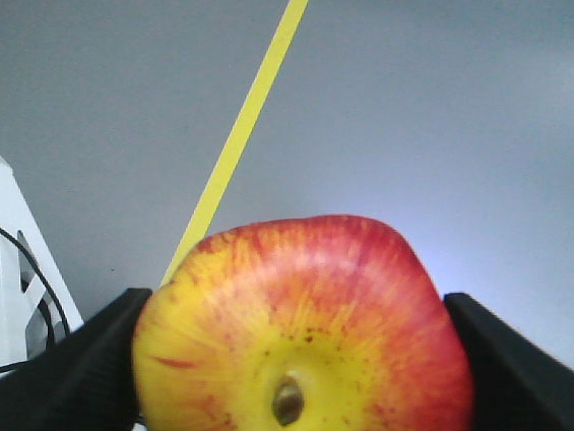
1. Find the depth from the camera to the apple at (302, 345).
Roughly 9.7 cm
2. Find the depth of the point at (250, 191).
Roughly 106.2 cm
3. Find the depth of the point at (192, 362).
Roughly 9.5 cm
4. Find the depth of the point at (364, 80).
Roughly 121.5 cm
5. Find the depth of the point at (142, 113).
Roughly 103.7 cm
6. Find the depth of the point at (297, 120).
Roughly 101.9 cm
